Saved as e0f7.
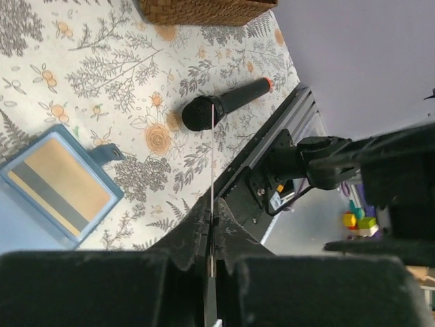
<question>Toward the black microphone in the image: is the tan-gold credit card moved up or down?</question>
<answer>up</answer>
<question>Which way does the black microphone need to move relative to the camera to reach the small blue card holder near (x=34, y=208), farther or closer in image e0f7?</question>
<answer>closer</answer>
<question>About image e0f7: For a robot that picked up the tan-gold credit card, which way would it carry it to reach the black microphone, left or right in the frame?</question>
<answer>right</answer>
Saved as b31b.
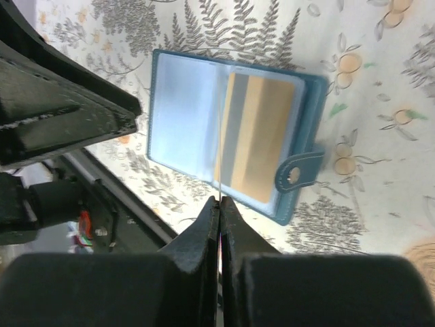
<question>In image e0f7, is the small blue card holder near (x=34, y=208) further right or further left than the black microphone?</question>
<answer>left</answer>
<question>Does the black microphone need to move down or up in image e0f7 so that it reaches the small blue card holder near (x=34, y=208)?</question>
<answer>down</answer>
